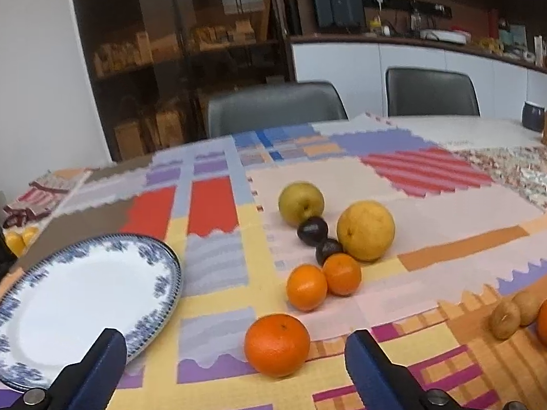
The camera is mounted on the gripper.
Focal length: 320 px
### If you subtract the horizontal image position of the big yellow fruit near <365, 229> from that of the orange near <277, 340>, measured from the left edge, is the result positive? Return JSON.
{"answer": "no"}

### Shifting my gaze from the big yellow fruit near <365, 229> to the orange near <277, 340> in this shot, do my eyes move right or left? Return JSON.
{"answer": "left"}

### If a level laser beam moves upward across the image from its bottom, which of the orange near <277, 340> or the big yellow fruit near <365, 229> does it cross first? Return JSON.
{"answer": "the orange"}

